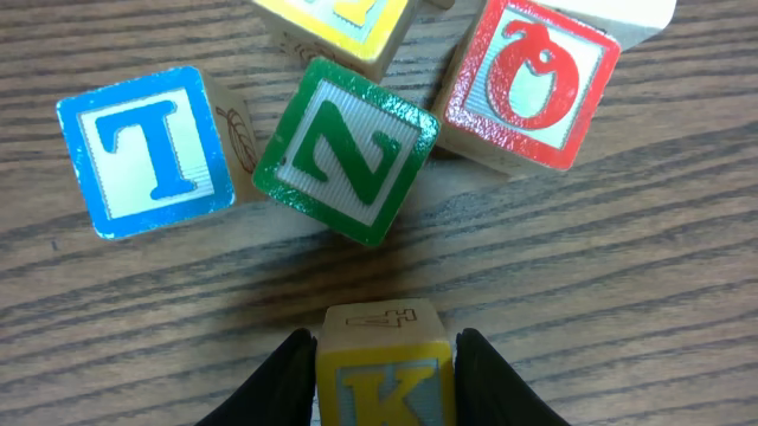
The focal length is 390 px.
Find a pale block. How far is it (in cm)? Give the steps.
Pixel: (383, 350)
Edge pixels: (316, 362), (451, 362)
Apparent span = 451 - 316 = 135 px
Real span ~ 2.9 cm
Depth = focal length * real span / apparent span = 390 * 2.9 / 135 = 8.4 cm
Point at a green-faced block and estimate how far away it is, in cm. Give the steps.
Pixel: (353, 136)
Edge pixels: (312, 216), (380, 87)
Apparent span = sqrt((380 - 312)**2 + (216 - 87)**2) = 146 px
Real span ~ 3.0 cm
Depth = focal length * real span / apparent span = 390 * 3.0 / 146 = 8.0 cm
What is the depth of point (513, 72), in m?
0.078
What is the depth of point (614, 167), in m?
0.111
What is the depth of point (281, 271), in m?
0.111
